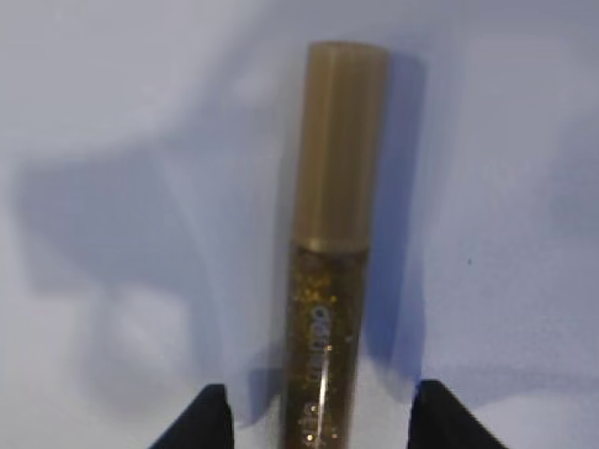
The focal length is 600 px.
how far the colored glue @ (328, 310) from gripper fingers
Around 0.9 inches
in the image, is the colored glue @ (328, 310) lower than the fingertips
No
